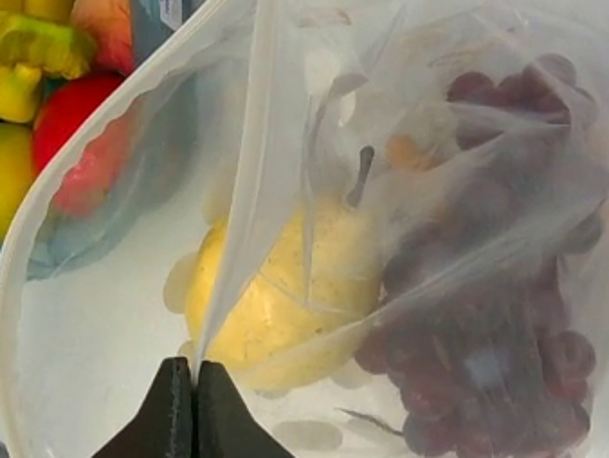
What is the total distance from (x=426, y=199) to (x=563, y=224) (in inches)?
2.32

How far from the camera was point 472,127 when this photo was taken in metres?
0.336

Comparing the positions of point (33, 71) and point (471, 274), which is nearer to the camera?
point (471, 274)

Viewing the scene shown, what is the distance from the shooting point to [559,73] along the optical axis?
1.101ft

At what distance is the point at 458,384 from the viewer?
0.989 ft

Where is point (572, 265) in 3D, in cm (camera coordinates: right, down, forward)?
(11.4, 1.7, 32.3)

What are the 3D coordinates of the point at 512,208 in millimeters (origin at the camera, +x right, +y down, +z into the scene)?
(88, -8, 318)

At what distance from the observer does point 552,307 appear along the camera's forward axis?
12.47 inches

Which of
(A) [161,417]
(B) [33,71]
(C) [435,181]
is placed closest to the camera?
(A) [161,417]

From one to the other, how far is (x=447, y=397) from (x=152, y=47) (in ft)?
0.687

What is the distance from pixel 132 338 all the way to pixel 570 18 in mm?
291

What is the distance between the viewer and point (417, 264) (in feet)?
1.006

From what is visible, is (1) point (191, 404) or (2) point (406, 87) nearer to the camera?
(1) point (191, 404)

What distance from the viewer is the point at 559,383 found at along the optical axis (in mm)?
309

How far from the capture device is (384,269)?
30.5 centimetres

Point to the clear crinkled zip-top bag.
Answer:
[467, 188]

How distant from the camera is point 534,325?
0.313m

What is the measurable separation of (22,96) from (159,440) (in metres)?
0.346
